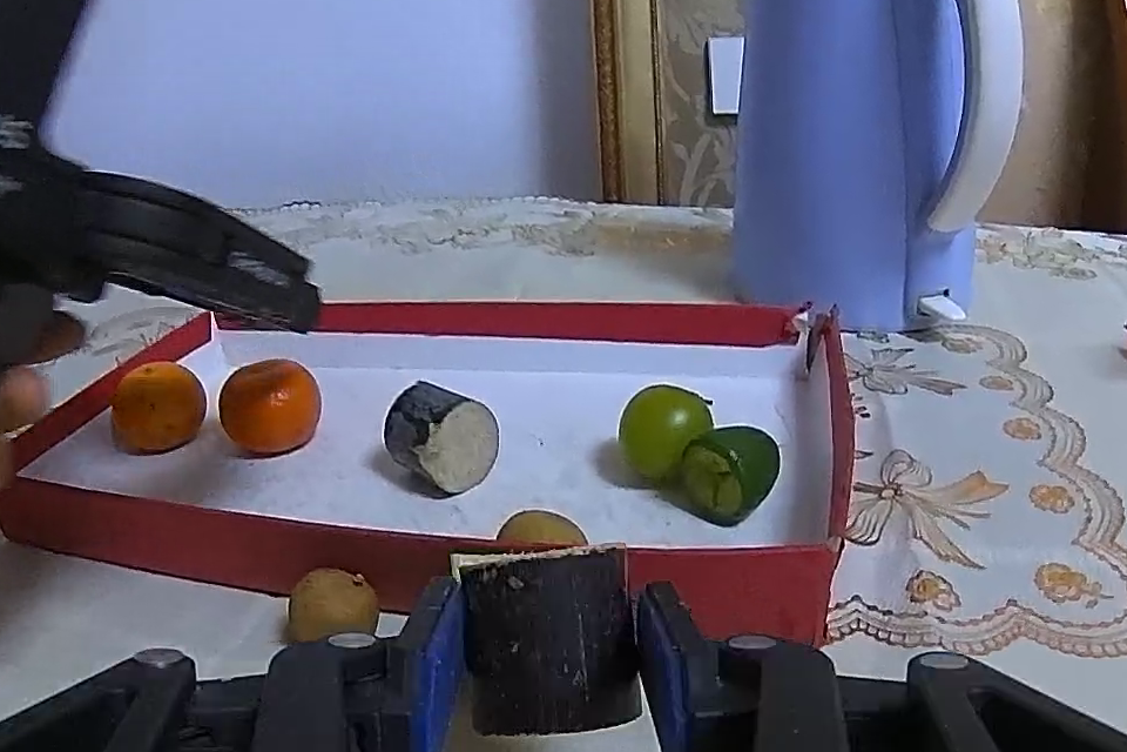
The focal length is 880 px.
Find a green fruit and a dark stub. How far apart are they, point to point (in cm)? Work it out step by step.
Green fruit: pixel (663, 432), depth ≈ 31.3 cm
Dark stub: pixel (549, 632), depth ≈ 12.3 cm
Difference in the image plane ≈ 4.5 cm
Depth difference = 31.3 − 12.3 = 19.0 cm
Total distance = √(difference in the image plane² + depth difference²) = √(4.5² + 19.0²) = 19.5 cm
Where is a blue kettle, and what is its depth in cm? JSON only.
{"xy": [866, 113], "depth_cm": 42.1}
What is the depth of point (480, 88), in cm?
107.8
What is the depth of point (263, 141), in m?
1.12
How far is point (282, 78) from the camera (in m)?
1.08
